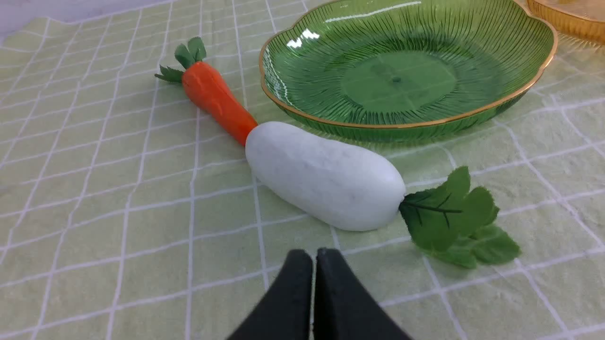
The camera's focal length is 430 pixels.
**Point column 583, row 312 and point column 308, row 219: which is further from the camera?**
Point column 308, row 219.

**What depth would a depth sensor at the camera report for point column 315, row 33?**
About 44.2 cm.

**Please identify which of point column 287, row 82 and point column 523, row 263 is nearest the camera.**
Point column 523, row 263.

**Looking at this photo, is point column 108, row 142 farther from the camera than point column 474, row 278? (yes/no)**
Yes.

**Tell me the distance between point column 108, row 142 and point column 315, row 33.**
About 23.1 cm.

